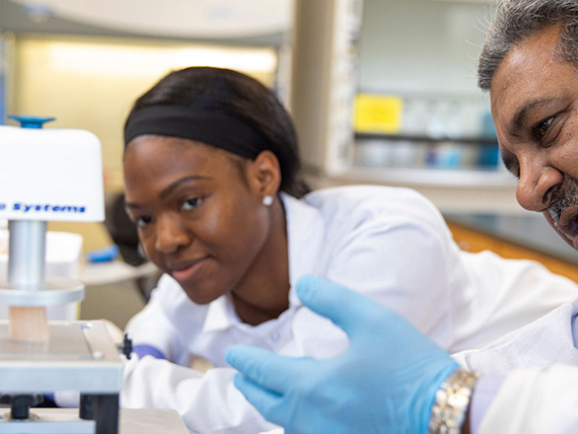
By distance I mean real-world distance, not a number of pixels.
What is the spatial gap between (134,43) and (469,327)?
2.70m

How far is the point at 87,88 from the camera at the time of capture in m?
4.02

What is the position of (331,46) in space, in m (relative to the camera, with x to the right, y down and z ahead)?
(0.19, -0.73, 4.17)

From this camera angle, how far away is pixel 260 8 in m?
4.09

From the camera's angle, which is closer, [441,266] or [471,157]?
[441,266]

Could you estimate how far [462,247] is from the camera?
3787mm

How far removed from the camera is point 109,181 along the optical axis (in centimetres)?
398

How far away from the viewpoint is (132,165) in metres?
1.56

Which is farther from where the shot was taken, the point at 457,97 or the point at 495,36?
the point at 457,97

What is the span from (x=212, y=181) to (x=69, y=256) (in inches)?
10.1

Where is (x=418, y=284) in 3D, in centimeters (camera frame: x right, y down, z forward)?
(21, 11, 155)

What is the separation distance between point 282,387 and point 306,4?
4.01 meters

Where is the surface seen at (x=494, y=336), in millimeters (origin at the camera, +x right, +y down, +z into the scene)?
(375, 218, 1742)

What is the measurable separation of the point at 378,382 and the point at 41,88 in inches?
138

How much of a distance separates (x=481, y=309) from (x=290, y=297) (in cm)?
37

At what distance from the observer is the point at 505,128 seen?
1087 millimetres

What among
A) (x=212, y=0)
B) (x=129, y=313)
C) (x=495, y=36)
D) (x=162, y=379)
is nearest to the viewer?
(x=495, y=36)

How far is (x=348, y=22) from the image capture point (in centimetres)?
410

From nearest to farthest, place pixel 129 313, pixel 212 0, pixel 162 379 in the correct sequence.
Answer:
pixel 162 379 → pixel 129 313 → pixel 212 0

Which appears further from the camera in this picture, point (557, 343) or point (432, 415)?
point (557, 343)

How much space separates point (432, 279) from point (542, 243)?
1.46 m

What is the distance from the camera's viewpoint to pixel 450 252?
5.56 feet

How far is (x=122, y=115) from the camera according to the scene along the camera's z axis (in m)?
4.07
